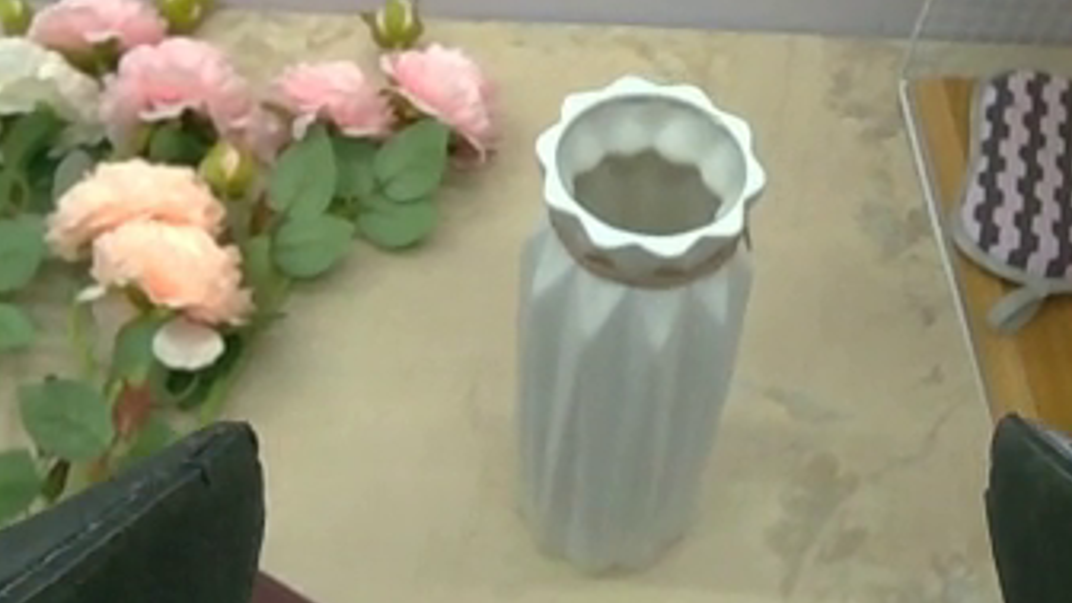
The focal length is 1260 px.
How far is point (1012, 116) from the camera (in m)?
0.694
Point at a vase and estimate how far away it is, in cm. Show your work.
Position in the image: (633, 291)
Edge pixels: (523, 313), (738, 339)
Span in pixels = sqrt((738 - 523)^2 + (339 - 313)^2) = 217 px
Real span: about 7.3 cm
Distance from the camera = focal length * real span / span in pixels = 1260 * 7.3 / 217 = 42.4 cm
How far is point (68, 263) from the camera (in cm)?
62.3
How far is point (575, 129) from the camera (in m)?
0.398
